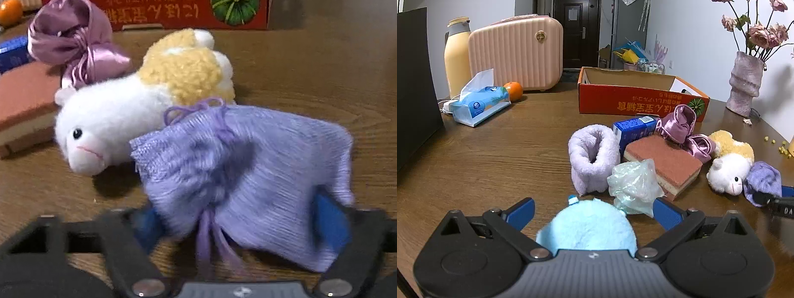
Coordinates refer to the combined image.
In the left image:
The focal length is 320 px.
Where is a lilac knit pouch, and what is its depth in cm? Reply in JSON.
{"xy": [247, 166], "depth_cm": 12.9}
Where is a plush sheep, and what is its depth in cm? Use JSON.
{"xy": [140, 106], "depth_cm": 17.2}
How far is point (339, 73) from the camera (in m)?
0.294
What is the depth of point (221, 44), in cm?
35.0
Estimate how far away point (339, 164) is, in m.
0.151
